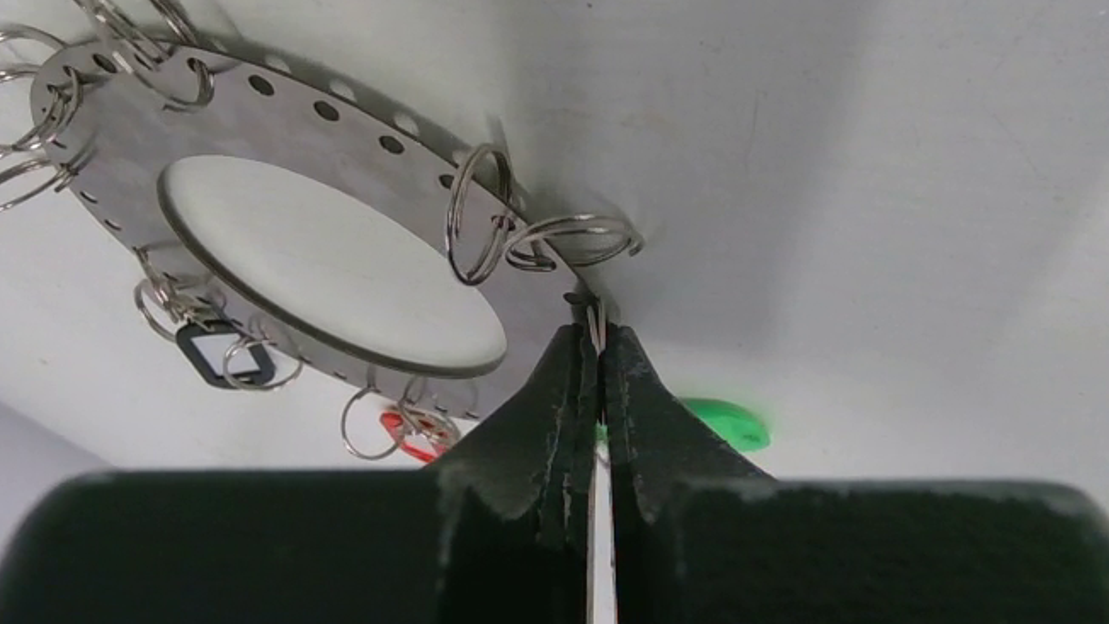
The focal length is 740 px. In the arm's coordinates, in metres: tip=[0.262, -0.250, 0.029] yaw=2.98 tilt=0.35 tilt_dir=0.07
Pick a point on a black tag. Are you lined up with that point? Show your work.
Black tag: pixel (203, 339)
Spot straight below the gripper: (613, 321)
Gap right in the picture ≈ -0.126 m
Gap up in the picture ≈ -0.063 m
Picture right, in the arm's axes = (cos(yaw), sin(yaw)) = (cos(2.98), sin(2.98)) = (-0.987, 0.161)
Picture up, in the arm's axes = (-sin(yaw), cos(yaw)) = (-0.161, -0.987)
Move = gap right · picture right + gap up · picture up = -0.126 · (-0.987, 0.161) + (-0.063) · (-0.161, -0.987) = (0.135, 0.042) m
New position = tip + move = (0.262, -0.250) + (0.135, 0.042) = (0.397, -0.208) m
Distance to move = √(0.135² + 0.042²) = 0.141 m
Lined up (within 0.02 m)? 0.141 ≥ 0.02, so no
